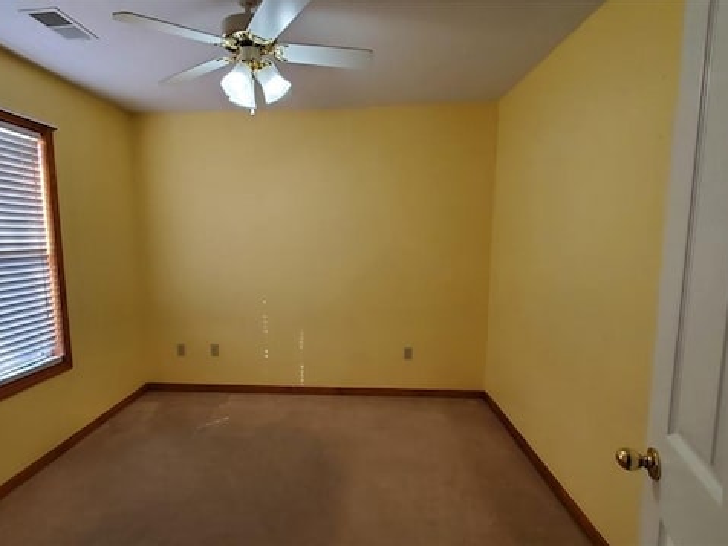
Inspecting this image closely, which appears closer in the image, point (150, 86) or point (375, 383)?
point (150, 86)

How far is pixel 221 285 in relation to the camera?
3232mm

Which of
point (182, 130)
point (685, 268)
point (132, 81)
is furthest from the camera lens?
point (182, 130)

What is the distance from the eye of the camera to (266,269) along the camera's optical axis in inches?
127

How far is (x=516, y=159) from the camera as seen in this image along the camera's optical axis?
2748 millimetres

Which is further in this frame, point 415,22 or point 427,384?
point 427,384

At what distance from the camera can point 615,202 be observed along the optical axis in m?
1.73

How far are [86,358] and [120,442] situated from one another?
25.0 inches

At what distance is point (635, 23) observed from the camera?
1589 mm

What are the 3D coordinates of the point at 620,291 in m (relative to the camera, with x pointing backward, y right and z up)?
(-1.70, 1.05, -0.08)

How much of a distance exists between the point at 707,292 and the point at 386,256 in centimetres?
258

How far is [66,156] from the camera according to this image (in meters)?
2.35

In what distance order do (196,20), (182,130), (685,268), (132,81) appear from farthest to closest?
(182,130)
(132,81)
(196,20)
(685,268)

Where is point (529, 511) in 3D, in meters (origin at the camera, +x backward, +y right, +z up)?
(-2.05, 0.83, -1.22)

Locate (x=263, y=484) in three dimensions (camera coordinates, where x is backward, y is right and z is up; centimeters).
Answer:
(-212, -58, -120)

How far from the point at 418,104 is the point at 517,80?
0.73 metres

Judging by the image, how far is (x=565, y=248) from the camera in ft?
6.93

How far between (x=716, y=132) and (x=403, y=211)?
2553 mm

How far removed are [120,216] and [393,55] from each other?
7.74 ft

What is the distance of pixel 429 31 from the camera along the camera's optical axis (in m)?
1.91

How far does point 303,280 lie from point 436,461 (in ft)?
5.49

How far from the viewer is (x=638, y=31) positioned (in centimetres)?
157

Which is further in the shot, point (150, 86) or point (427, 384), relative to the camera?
point (427, 384)
